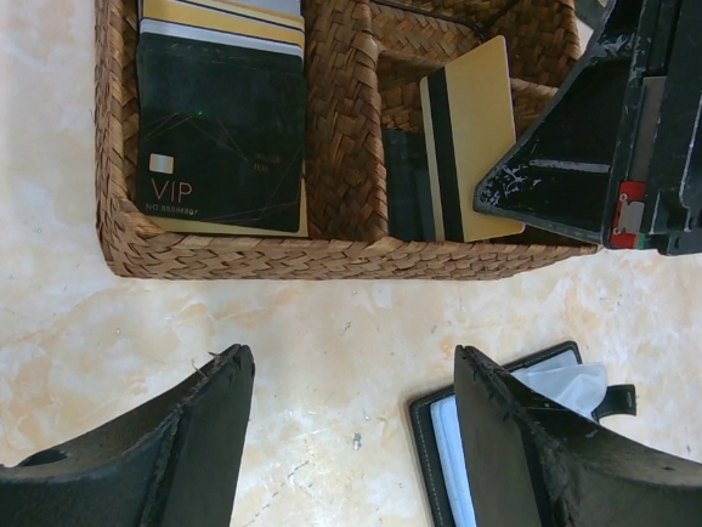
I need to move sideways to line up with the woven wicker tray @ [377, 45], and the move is 1.1 cm to the right.
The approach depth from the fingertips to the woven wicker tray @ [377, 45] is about 16.0 cm.
